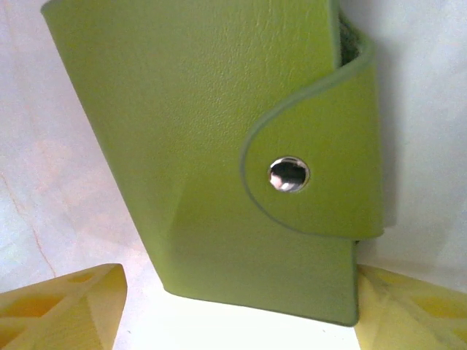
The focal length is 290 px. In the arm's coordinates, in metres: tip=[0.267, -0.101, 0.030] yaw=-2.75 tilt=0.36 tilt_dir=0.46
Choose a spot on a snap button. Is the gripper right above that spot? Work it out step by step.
Snap button: pixel (290, 174)
Spot straight below the gripper: (236, 277)
Offset right in the picture ~ 0.014 m
Offset up in the picture ~ 0.041 m
Picture right, in the arm's axes = (cos(yaw), sin(yaw)) = (cos(-2.75), sin(-2.75)) = (-0.924, -0.382)
Picture up, in the arm's axes = (-sin(yaw), cos(yaw)) = (0.382, -0.924)
Move = offset right * picture right + offset up * picture up = 0.014 * (-0.924, -0.382) + 0.041 * (0.382, -0.924) = (0.003, -0.043) m
New position = tip + move = (0.267, -0.101) + (0.003, -0.043) = (0.270, -0.144) m
Distance to move = sqrt(0.003**2 + (-0.043)**2) = 0.043 m
Lined up (within 0.02 m)? 0.043 >= 0.02, so no
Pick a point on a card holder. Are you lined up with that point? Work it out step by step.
Card holder: pixel (204, 131)
Spot straight below the gripper: (236, 277)
Offset right in the picture ~ -0.009 m
Offset up in the picture ~ 0.049 m
Picture right, in the arm's axes = (cos(yaw), sin(yaw)) = (cos(-2.75), sin(-2.75)) = (-0.924, -0.382)
Picture up, in the arm's axes = (-sin(yaw), cos(yaw)) = (0.382, -0.924)
Move = offset right * picture right + offset up * picture up = -0.009 * (-0.924, -0.382) + 0.049 * (0.382, -0.924) = (0.027, -0.042) m
New position = tip + move = (0.267, -0.101) + (0.027, -0.042) = (0.294, -0.143) m
Distance to move = sqrt(0.027**2 + (-0.042)**2) = 0.050 m
Lined up (within 0.02 m)? 0.050 >= 0.02, so no
